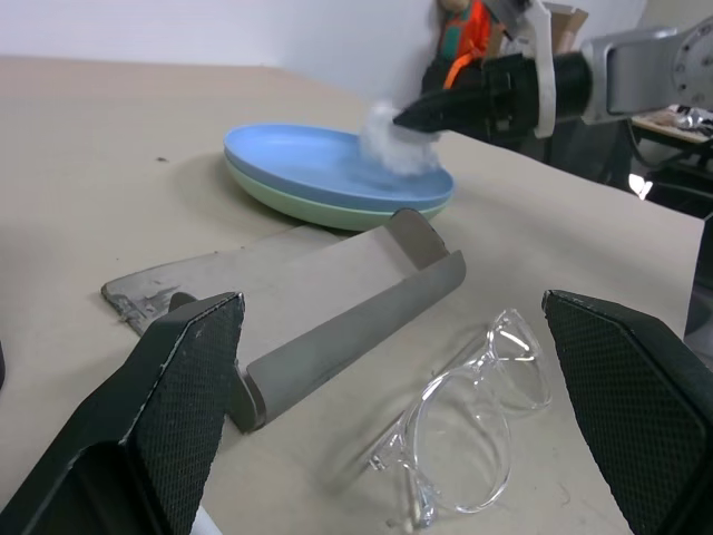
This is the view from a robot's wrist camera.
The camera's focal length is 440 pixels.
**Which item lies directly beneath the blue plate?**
A pale green plate

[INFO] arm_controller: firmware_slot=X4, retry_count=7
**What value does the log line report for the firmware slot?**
The log line reports the firmware slot as X4.

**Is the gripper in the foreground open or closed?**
The gripper in the foreground is open.

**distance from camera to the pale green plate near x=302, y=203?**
Approximately 0.264 meters.

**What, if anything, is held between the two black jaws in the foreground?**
Nothing

